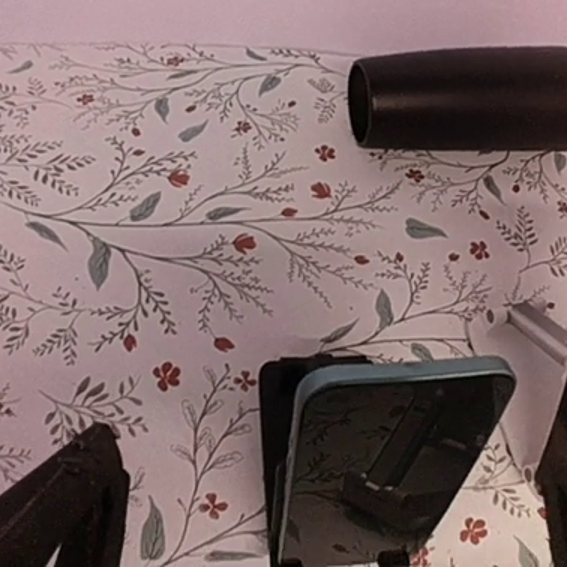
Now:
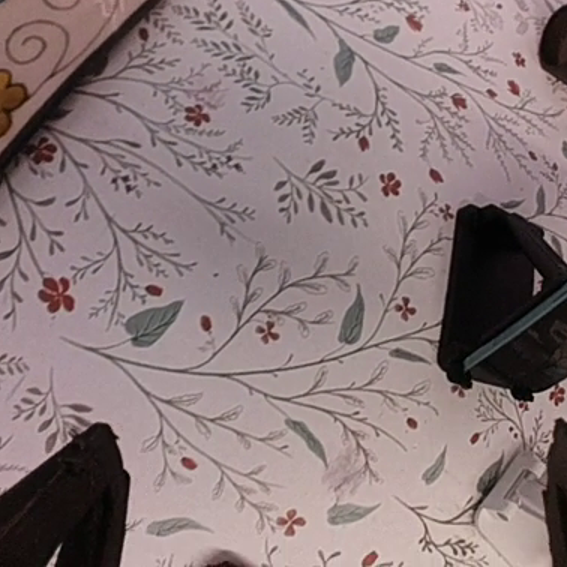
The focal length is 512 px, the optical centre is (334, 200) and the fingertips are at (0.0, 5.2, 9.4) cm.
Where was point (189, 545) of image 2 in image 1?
out of view
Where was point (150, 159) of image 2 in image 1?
out of view
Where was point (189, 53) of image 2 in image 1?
out of view
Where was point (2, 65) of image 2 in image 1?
out of view
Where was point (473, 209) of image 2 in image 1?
[272, 367]
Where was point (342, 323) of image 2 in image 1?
[141, 540]
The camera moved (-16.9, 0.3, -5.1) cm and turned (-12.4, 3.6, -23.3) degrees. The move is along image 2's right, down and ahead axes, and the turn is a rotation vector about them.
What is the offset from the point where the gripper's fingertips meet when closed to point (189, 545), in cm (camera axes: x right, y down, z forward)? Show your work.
Same point in image 1: out of view, so can't triangulate
Estimated depth ≈ 20.4 cm
Right of the camera ≈ -7.0 cm
Down from the camera ≈ 16.9 cm
Offset = (right, down, depth) - fingertips = (-7.0, 16.9, 20.4) - (0.0, 5.2, 9.4) = (-7.0, 11.7, 11.0) cm
If I closed now, would that point be between the fingertips? no
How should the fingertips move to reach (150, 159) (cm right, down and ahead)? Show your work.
Same point in image 1: out of view, so can't triangulate
Estimated depth ≈ 26.4 cm
Right of the camera ≈ -9.9 cm
Down from the camera ≈ -2.2 cm
Offset = (right, down, depth) - fingertips = (-9.9, -2.2, 26.4) - (0.0, 5.2, 9.4) = (-9.9, -7.4, 17.0) cm
If I closed now, would that point be between the fingertips? no
